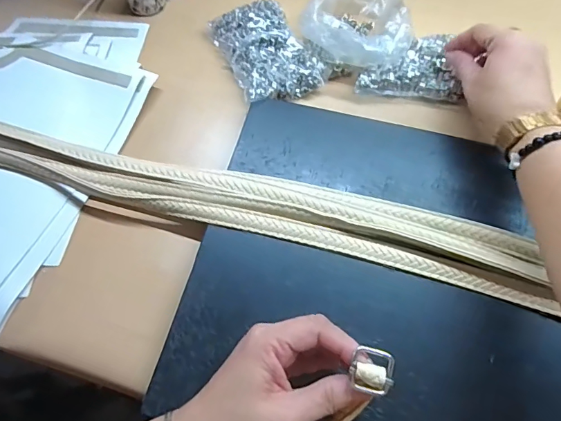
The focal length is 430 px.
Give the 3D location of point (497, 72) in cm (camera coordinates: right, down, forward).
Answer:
(18.1, -11.6, 35.3)

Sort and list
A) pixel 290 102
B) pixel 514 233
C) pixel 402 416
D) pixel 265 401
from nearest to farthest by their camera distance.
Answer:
pixel 265 401 → pixel 402 416 → pixel 514 233 → pixel 290 102

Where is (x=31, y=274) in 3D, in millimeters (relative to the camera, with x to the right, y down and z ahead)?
(-224, 56, 382)

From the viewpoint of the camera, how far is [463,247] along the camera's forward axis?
1.220ft

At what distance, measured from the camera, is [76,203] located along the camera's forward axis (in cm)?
40.9

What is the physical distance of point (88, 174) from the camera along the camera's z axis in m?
0.40

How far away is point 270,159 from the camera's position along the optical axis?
409 millimetres

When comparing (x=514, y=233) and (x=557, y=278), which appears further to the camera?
(x=514, y=233)

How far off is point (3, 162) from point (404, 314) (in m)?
0.40

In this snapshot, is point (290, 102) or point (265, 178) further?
point (290, 102)

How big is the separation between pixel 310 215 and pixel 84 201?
221mm

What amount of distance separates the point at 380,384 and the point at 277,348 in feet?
0.22

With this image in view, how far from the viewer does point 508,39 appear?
0.35 meters

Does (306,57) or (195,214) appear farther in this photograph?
(306,57)

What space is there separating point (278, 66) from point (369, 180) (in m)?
0.16

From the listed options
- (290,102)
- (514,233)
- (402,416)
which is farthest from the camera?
(290,102)

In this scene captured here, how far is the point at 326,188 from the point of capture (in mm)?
394

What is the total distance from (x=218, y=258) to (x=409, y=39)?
299 mm

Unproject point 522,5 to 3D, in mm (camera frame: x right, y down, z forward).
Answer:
(313, -266, 538)

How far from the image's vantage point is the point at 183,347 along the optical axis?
13.73 inches

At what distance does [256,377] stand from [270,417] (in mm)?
23

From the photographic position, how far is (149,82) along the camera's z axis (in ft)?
1.46

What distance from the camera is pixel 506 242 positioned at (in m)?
0.37
